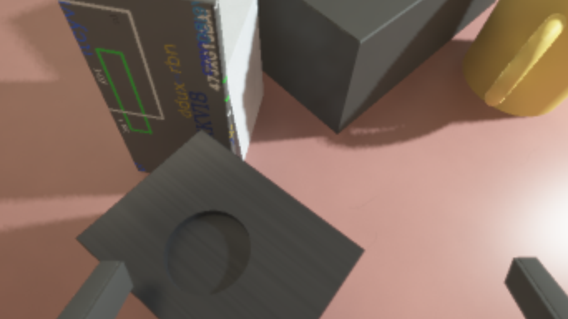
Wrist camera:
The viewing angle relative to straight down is 29 degrees.
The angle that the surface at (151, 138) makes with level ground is 79 degrees.
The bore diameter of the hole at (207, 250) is 1.1in.
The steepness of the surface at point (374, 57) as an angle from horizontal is 90 degrees.
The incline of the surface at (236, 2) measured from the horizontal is 0 degrees.
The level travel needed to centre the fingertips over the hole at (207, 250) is 1.4in.
